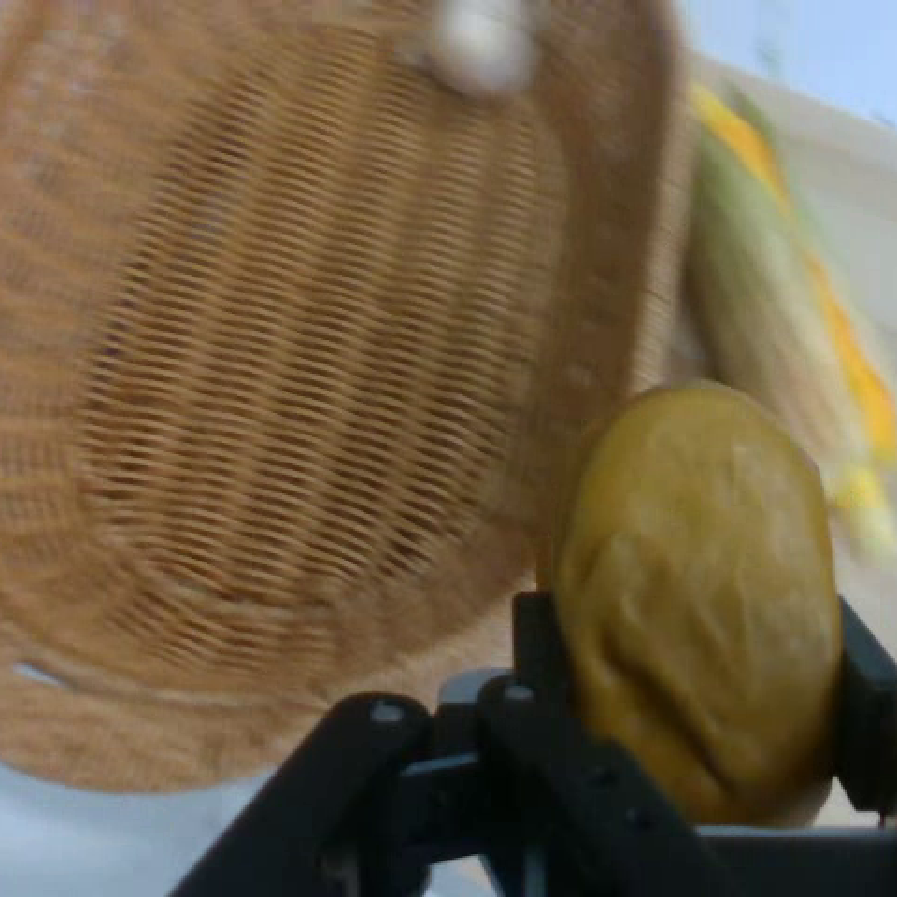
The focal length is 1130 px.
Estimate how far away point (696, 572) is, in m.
0.15
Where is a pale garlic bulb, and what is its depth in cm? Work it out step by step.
Location: (475, 40)
Endpoints: (428, 46), (533, 46)
Size in pixels = 533 − 428 = 105 px
Actual size ≈ 4.3 cm
Depth = focal length × actual size ÷ size in pixels = 1130 × 4.3 ÷ 105 = 46.3 cm
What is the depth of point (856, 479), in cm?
38.4
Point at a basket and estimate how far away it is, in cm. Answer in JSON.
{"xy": [268, 374], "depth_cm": 42.8}
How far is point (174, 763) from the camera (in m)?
0.35
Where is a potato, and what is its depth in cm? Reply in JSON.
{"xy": [703, 595], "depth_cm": 15.1}
